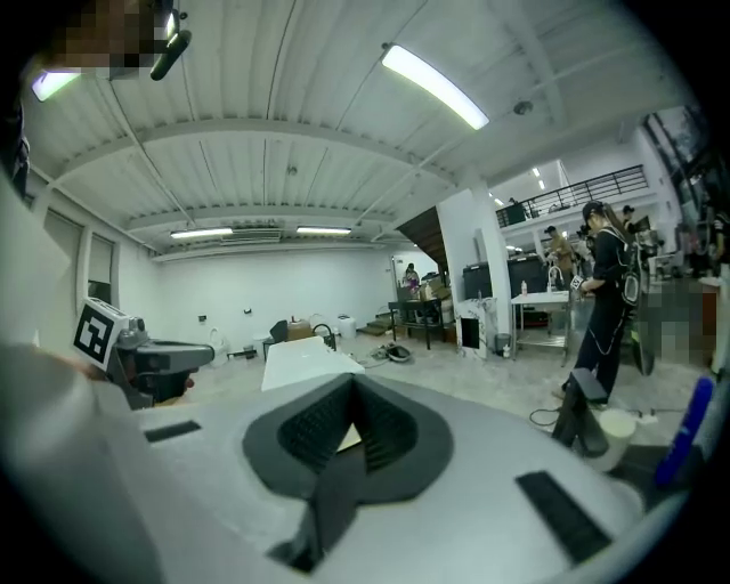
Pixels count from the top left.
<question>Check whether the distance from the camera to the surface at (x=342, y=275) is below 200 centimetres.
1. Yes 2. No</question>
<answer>2</answer>
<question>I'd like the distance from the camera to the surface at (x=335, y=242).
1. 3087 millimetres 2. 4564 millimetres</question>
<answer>2</answer>
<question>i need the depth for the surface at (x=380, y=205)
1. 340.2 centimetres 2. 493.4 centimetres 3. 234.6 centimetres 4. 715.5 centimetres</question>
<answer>1</answer>
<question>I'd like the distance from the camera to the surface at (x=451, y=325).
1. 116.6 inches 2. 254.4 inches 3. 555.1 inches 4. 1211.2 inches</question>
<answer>1</answer>
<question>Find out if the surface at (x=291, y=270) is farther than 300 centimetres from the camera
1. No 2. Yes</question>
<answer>2</answer>
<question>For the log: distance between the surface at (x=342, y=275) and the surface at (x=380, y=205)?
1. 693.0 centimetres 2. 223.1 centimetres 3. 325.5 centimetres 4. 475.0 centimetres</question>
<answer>2</answer>
